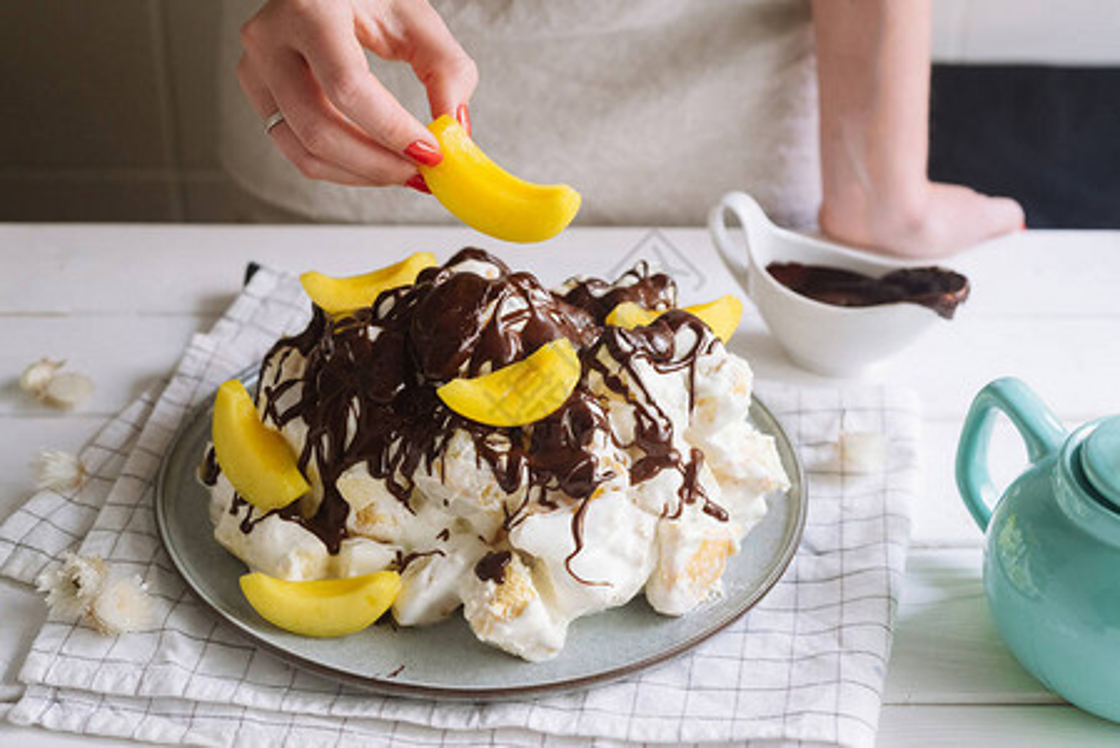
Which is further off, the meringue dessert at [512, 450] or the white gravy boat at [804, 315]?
The white gravy boat

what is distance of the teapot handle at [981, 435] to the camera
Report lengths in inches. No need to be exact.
32 inches

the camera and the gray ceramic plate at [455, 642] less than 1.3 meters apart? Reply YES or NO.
YES

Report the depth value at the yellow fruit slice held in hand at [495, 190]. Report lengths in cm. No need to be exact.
80 centimeters

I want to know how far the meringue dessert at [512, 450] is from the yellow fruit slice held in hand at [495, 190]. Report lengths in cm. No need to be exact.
11 centimeters

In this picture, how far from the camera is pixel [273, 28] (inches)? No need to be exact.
32 inches

